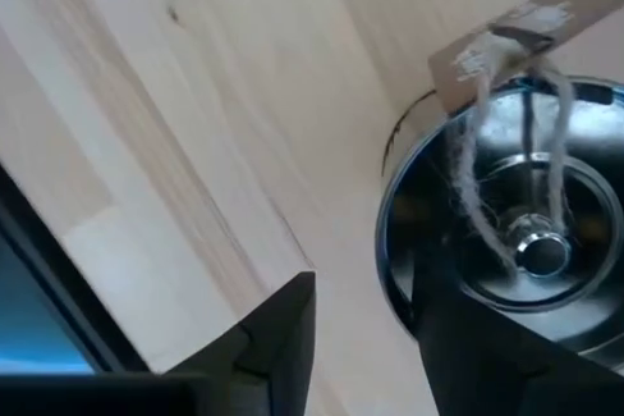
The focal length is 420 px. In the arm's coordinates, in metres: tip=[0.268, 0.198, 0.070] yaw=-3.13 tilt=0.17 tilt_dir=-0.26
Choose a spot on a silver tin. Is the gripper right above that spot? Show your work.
Silver tin: pixel (551, 236)
Going straight down, the gripper lands at: (383, 206)
Gap right in the picture ≈ 0.040 m
Gap up in the picture ≈ 0.020 m (as if seen from straight overhead; perspective puts the point's pixel below the landing spot)
Picture right, in the arm's axes = (cos(yaw), sin(yaw)) = (cos(-3.13), sin(-3.13)) = (-1.000, -0.012)
Picture up, in the arm's axes = (-sin(yaw), cos(yaw)) = (0.012, -1.000)
Move = gap right × picture right + gap up × picture up = 0.040 × (-1.000, -0.012) + 0.020 × (0.012, -1.000) = (-0.040, -0.020) m
New position = tip + move = (0.268, 0.198) + (-0.040, -0.020) = (0.228, 0.178) m
Distance to move = √((-0.040)² + (-0.020)²) = 0.045 m
Lined up (within 0.02 m)? 0.045 ≥ 0.02, so no
